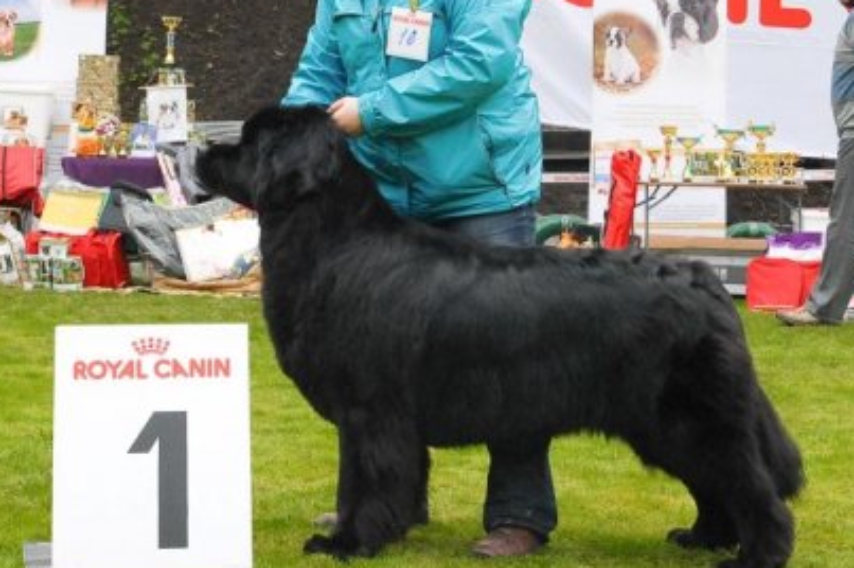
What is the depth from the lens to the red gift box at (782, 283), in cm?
900.0
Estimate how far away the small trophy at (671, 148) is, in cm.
965.6
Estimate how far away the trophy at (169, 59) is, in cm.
997.7
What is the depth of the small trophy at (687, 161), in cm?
957.0
